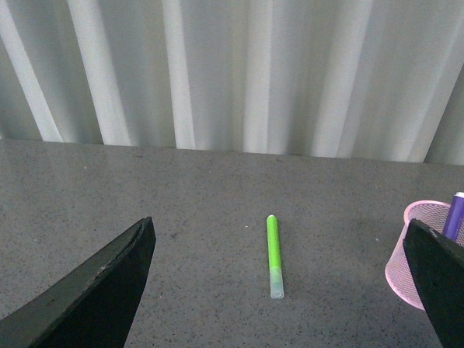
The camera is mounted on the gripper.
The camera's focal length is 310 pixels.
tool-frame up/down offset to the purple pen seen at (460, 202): Down by 14 cm
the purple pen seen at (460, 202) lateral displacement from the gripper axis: Right by 23 cm
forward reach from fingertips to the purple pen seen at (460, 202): 20 cm
